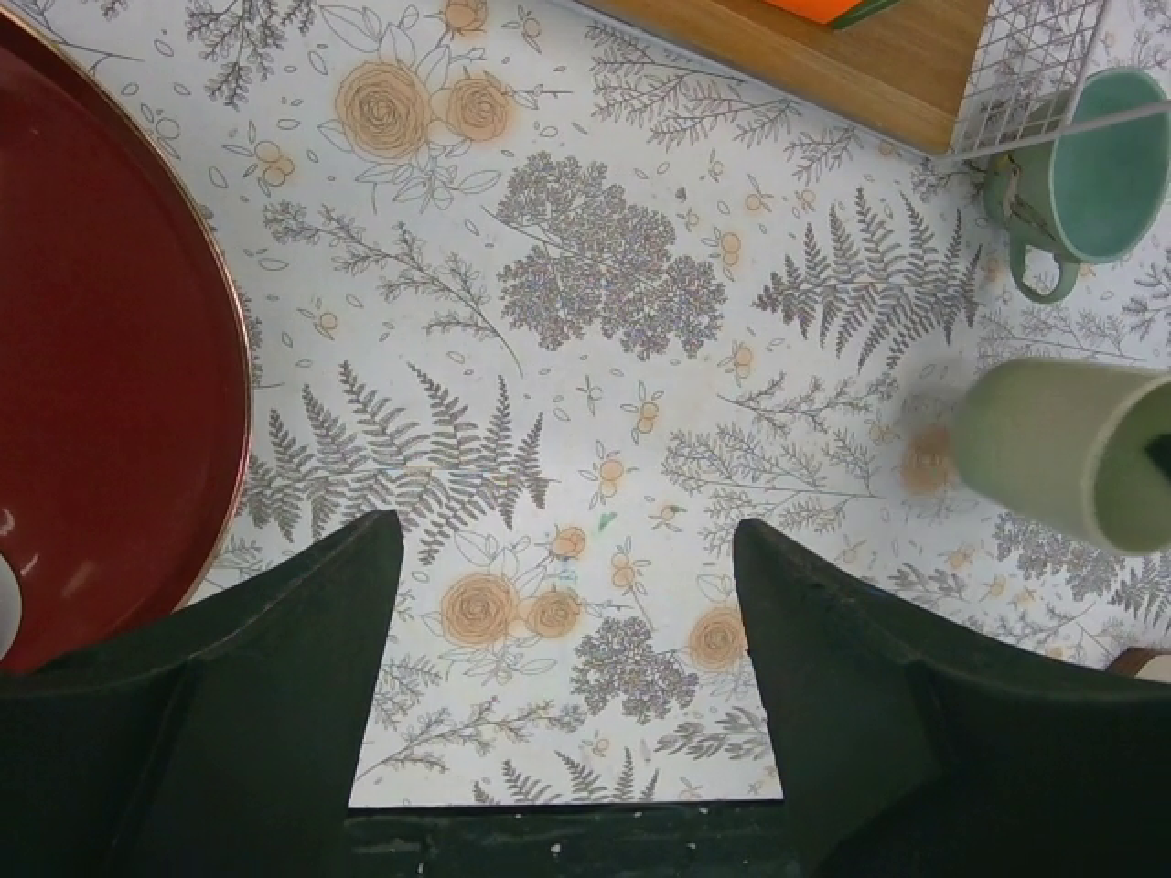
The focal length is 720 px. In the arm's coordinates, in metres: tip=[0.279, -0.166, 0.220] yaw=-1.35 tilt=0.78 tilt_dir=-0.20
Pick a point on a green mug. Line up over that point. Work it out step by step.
Green mug: pixel (1074, 196)
Where the gripper would land: (410, 410)
Offset right in the picture ≈ 0.368 m
Offset up in the picture ≈ 0.112 m
Picture right, in the arm's axes = (cos(yaw), sin(yaw)) = (cos(-1.35), sin(-1.35)) = (0.219, -0.976)
Picture up, in the arm's axes = (-sin(yaw), cos(yaw)) = (0.976, 0.219)
Move = offset right * picture right + offset up * picture up = 0.368 * (0.219, -0.976) + 0.112 * (0.976, 0.219) = (0.190, -0.335) m
New position = tip + move = (0.279, -0.166) + (0.190, -0.335) = (0.469, -0.501) m
Length of the move = sqrt(0.190^2 + (-0.335)^2) = 0.385 m
Already lined up (within 0.02 m)? 0.385 >= 0.02, so no
